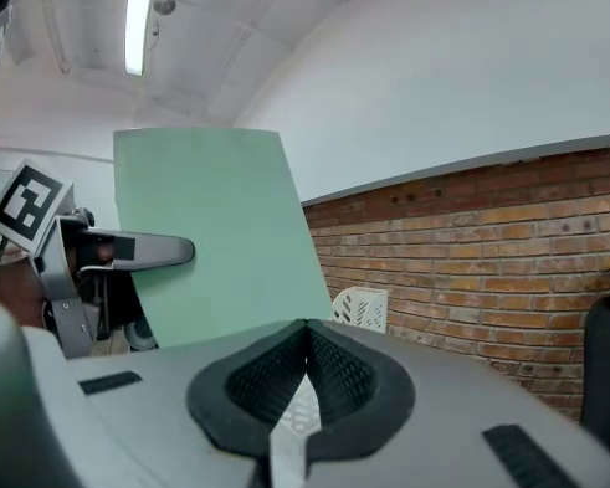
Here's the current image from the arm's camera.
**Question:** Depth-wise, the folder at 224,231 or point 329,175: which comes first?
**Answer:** The folder at 224,231.

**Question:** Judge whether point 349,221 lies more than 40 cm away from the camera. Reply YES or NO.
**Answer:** YES.

